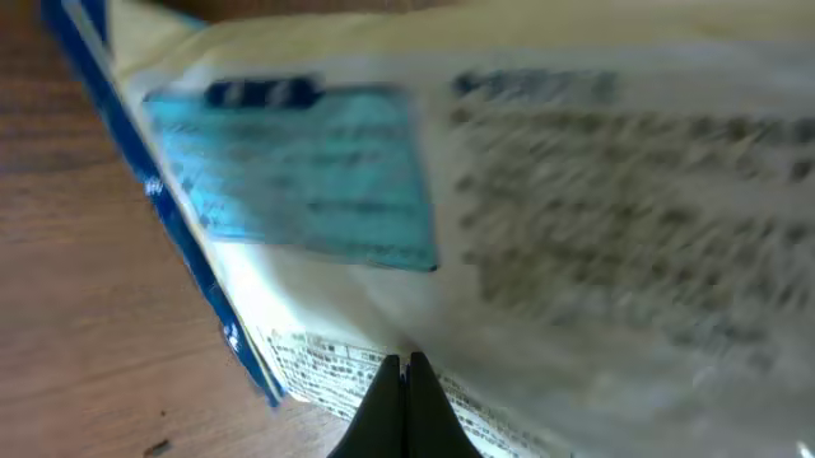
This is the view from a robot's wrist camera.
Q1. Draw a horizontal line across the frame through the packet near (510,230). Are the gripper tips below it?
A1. yes

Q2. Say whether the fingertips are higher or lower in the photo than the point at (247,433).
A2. higher

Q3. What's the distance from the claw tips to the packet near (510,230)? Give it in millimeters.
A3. 43 mm

